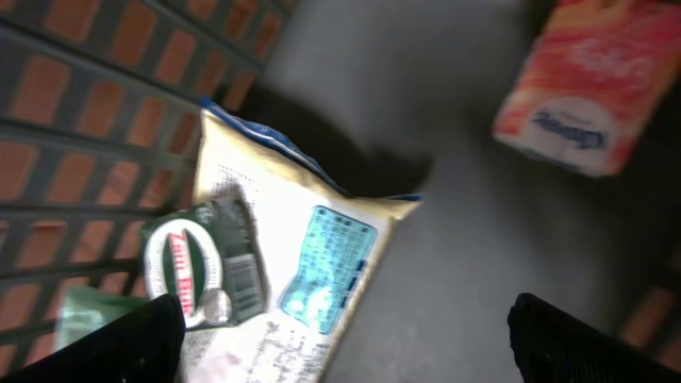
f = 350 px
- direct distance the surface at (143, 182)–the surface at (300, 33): 0.128 meters.
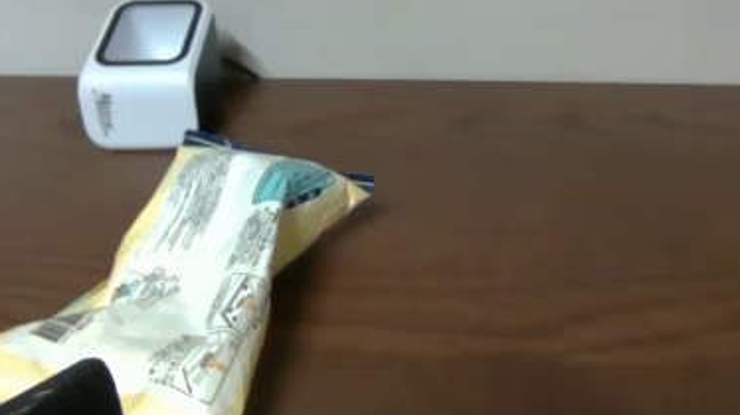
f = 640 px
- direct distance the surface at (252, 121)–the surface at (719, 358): 0.393 meters.
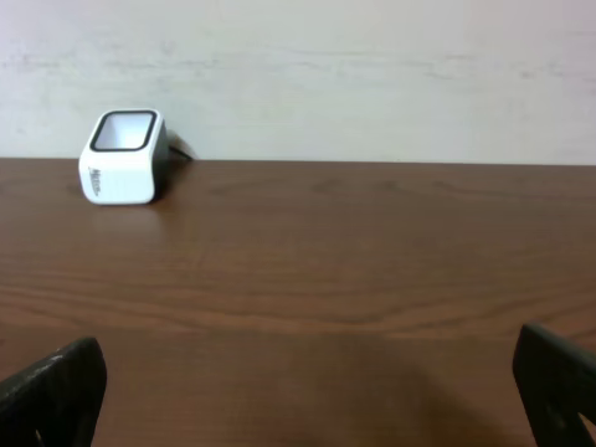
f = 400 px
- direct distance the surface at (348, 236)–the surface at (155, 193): 0.262 meters.
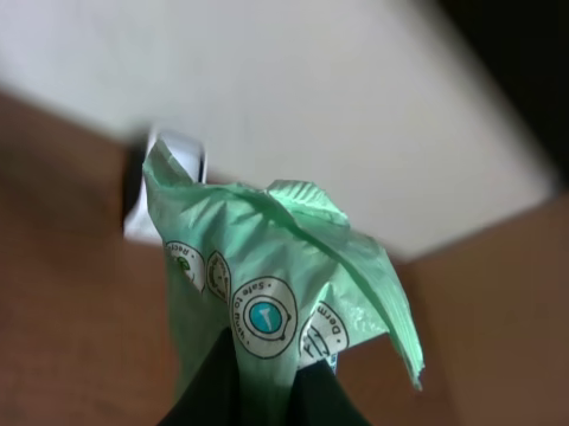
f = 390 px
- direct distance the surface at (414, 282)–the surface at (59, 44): 0.939 meters.
